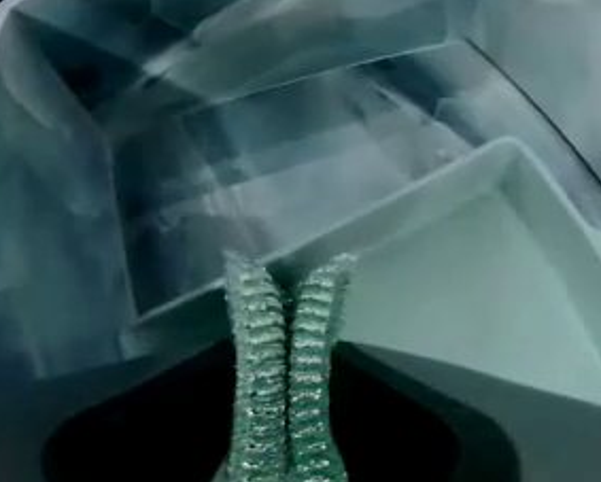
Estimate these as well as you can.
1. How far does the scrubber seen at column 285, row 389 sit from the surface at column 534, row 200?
roughly 12.7cm
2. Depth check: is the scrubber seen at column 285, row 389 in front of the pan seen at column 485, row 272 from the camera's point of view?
yes
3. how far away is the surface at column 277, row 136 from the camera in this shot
About 21.2cm from the camera.
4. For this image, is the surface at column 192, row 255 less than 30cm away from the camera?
yes
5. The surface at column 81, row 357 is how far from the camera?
I'd estimate 10.3cm.
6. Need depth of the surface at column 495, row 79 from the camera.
The surface at column 495, row 79 sits about 24.1cm away.
